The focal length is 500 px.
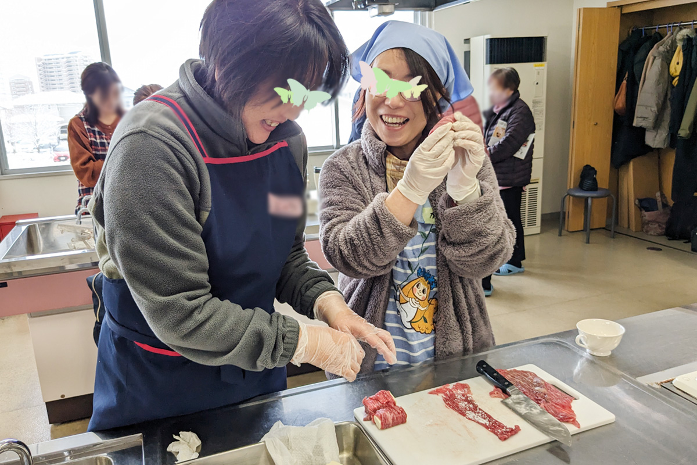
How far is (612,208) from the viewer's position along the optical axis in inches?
181

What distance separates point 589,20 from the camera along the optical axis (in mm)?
4258

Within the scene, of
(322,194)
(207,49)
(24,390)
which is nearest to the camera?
(207,49)

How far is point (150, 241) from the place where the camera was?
0.68 metres

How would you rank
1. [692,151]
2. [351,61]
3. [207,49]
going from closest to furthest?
[207,49], [351,61], [692,151]

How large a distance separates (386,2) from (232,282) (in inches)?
21.4

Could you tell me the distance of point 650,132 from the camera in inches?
171

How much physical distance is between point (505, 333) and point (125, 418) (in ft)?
7.49

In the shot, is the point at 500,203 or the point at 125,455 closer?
the point at 125,455

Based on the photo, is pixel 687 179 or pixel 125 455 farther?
pixel 687 179

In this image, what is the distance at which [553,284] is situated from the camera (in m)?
3.52

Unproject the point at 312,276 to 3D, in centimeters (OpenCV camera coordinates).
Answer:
(-8, 9, 106)

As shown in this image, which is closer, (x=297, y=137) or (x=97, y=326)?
(x=297, y=137)

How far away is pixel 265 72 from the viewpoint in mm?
645

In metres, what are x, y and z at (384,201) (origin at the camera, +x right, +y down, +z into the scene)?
(0.07, -0.06, 1.00)

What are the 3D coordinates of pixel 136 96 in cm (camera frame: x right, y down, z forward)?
(-25, -16, 59)

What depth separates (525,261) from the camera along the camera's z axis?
3955 mm

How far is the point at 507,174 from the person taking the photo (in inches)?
54.5

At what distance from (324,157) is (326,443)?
1.80 ft

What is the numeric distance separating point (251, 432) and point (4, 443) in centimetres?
37

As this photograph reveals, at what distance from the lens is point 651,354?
1161 millimetres

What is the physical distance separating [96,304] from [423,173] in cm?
79

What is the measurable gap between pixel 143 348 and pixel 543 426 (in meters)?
0.72
